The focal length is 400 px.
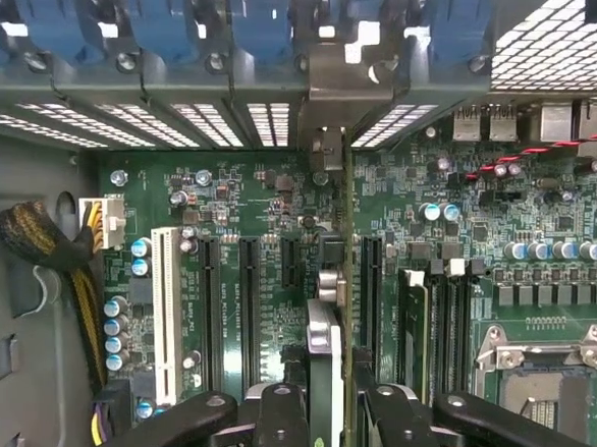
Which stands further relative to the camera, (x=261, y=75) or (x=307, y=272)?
(x=307, y=272)

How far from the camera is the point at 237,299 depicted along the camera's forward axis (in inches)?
8.01

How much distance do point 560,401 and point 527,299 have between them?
0.06m

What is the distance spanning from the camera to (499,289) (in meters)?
0.20

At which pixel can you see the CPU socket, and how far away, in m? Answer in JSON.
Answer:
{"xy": [541, 378], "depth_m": 0.208}

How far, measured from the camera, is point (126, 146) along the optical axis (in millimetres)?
184

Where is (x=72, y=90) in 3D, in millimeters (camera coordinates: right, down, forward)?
(-53, -31, 94)

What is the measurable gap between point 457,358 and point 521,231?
0.243 ft

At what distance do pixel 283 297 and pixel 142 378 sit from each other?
0.08 m

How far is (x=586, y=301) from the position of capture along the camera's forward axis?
201mm

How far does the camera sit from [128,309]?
0.659 feet

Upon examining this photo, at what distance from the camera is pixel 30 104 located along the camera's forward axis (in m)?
0.11

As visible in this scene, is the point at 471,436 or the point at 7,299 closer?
the point at 471,436

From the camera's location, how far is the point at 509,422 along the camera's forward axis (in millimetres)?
87

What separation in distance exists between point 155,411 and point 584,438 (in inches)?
8.98

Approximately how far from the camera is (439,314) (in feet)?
0.66

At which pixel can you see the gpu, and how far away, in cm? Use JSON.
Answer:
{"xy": [325, 357], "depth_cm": 13.2}

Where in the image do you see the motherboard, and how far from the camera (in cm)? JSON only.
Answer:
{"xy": [234, 204], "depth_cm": 20.1}

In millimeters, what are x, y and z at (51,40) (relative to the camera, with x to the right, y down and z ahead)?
(-50, -37, 81)

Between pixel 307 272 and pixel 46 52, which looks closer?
pixel 46 52
